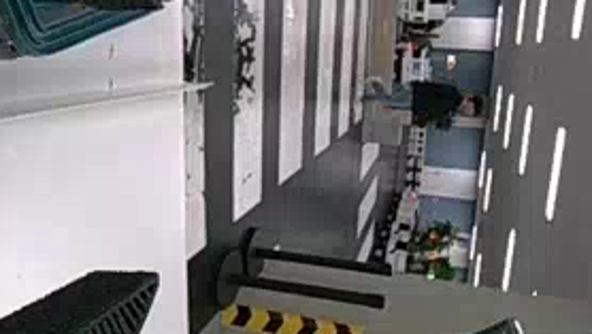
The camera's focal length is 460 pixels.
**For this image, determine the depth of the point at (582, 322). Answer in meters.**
2.57 metres.

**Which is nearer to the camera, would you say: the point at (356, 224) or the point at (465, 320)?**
The point at (465, 320).

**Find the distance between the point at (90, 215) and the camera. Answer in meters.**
0.49 metres.

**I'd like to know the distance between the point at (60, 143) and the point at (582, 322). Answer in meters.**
2.98 metres.

